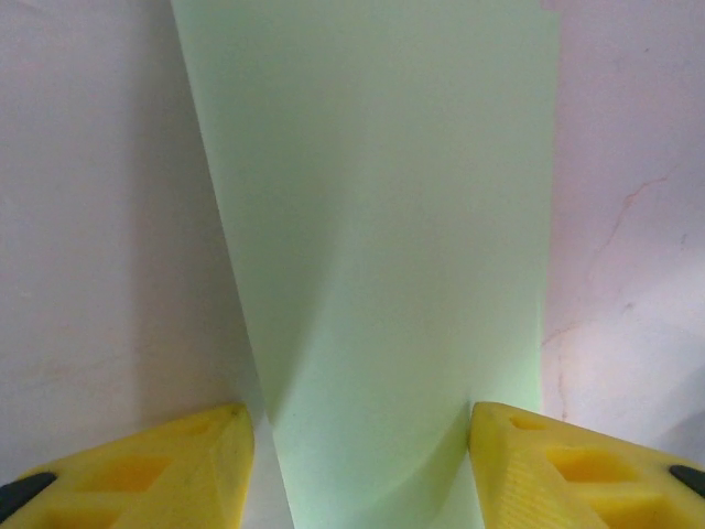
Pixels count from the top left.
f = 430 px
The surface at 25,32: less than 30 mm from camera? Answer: Nope.
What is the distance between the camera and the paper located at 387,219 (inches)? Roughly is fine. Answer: Roughly 4 in from the viewpoint.
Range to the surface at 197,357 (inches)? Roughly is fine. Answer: Estimated at 3 in.
